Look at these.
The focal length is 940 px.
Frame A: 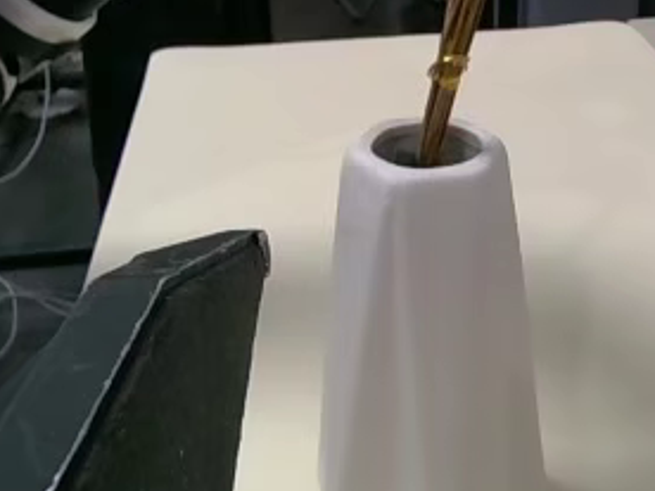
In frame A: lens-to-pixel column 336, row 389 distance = 27.8 cm.
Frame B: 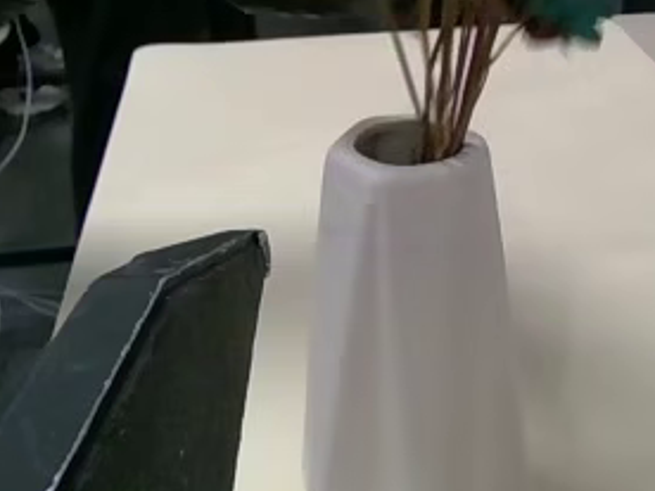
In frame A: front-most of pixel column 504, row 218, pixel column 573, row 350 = Pixel column 504, row 218.
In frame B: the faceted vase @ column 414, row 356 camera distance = 25.8 cm.
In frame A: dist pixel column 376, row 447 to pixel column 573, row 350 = 15.7 cm.
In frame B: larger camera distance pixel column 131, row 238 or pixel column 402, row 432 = Pixel column 131, row 238.
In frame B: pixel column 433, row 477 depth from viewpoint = 27.3 cm.
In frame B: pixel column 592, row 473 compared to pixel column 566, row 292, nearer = Pixel column 592, row 473.
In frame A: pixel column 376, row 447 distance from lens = 27.1 cm.
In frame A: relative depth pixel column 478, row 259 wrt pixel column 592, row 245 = -22.3 cm.
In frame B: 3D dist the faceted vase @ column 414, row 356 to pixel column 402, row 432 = 2.4 cm.
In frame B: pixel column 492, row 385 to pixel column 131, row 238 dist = 28.8 cm.
